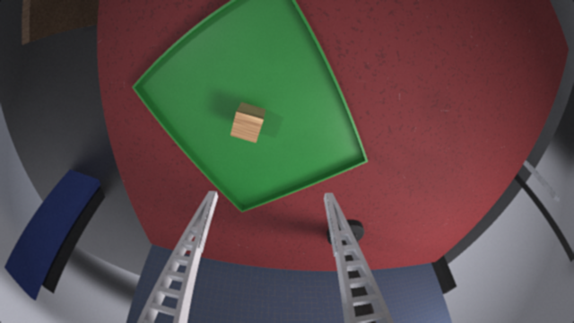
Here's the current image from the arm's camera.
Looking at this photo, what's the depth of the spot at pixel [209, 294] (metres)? 0.480
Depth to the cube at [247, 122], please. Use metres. 0.248
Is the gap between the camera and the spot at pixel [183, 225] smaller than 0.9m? Yep.
